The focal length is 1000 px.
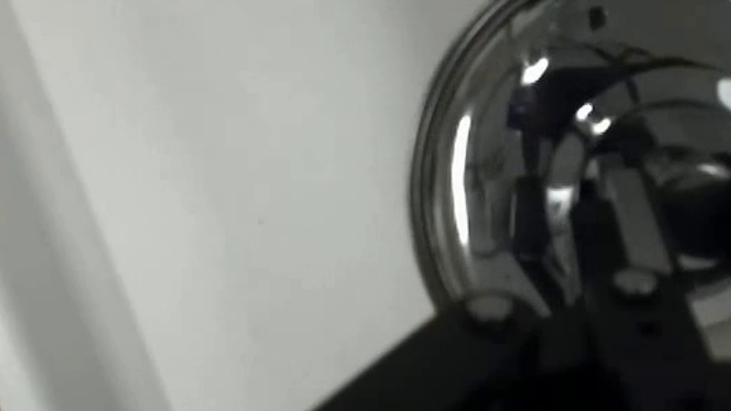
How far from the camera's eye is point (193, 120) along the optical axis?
0.260 m

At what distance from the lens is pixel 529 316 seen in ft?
0.394

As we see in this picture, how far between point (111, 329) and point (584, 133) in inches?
5.91

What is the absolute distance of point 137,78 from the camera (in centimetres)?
26.1

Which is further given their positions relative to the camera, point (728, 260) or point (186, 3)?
point (186, 3)

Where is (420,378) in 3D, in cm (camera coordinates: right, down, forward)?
(0.6, 1.9, 10.9)

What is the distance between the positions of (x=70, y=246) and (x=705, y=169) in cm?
17.2

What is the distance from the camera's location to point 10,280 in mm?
265

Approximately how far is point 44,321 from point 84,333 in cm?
1.1

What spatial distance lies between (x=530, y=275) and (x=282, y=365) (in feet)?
0.338

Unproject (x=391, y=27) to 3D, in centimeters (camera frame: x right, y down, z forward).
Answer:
(0.6, -4.3, 24.2)

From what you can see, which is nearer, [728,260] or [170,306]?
[728,260]

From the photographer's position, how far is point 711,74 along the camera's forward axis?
176 mm

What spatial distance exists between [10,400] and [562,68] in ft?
0.544

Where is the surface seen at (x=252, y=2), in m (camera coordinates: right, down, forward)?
(-0.027, -0.050, 0.249)

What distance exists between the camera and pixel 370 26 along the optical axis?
0.797 feet

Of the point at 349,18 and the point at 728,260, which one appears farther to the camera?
the point at 349,18

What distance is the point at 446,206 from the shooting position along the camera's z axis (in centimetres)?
18.9

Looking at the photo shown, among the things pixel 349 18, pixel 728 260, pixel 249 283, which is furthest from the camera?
pixel 249 283

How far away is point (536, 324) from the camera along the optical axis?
0.120 meters

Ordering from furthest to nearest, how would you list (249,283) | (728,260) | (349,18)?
1. (249,283)
2. (349,18)
3. (728,260)

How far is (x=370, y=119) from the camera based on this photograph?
9.77 inches

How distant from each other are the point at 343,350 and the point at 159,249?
0.177ft
